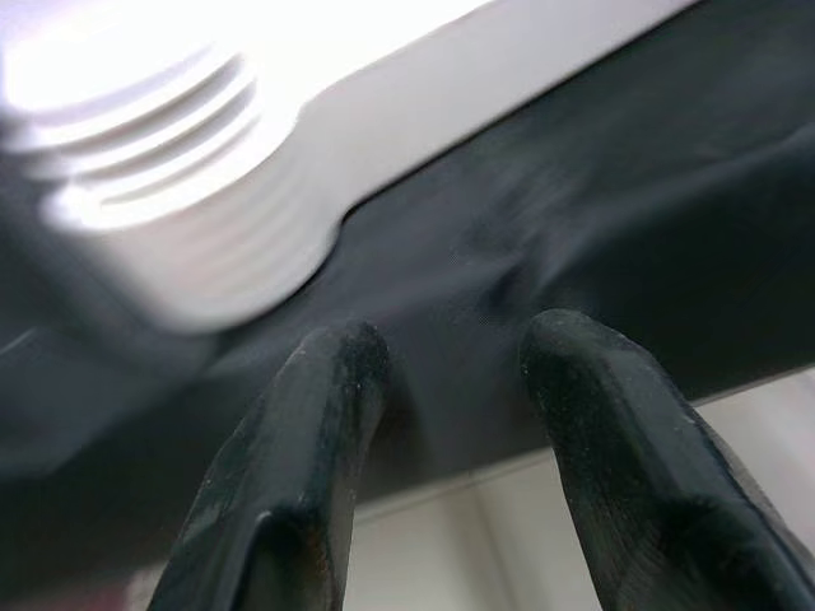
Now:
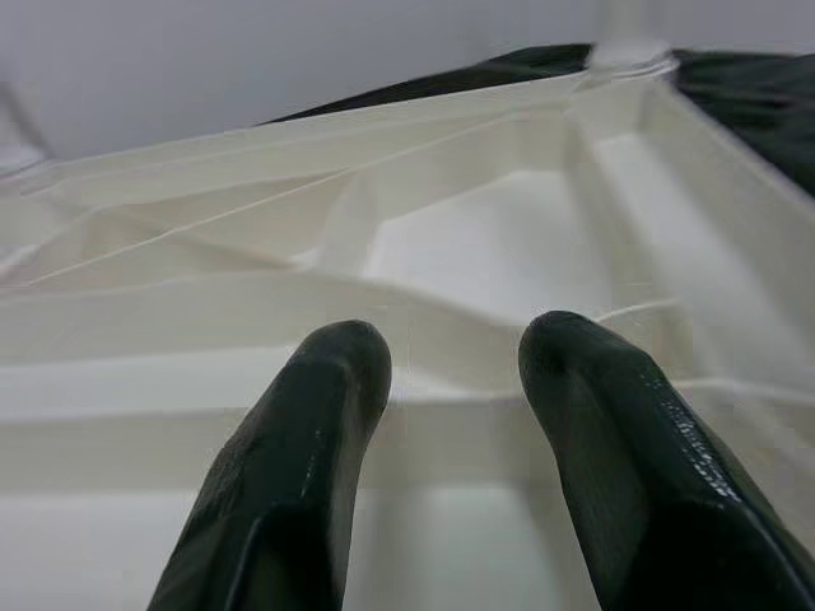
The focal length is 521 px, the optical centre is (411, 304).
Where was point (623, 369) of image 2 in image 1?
on the gripper
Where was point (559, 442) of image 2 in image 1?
on the gripper
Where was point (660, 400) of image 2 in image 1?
on the gripper
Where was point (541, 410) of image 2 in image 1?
on the gripper
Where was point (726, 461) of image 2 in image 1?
on the gripper
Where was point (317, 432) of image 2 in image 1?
on the gripper
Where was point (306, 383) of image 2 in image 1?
on the gripper
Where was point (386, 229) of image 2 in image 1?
out of view
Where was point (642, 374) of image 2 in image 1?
on the gripper
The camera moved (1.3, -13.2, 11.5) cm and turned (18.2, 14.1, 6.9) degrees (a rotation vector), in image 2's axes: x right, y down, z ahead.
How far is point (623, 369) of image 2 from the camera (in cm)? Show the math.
Match in image 1: it moves with the camera, so can't triangulate
Depth ≈ 7.0 cm
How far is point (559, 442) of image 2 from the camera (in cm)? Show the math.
Match in image 1: it moves with the camera, so can't triangulate
Depth ≈ 8.3 cm
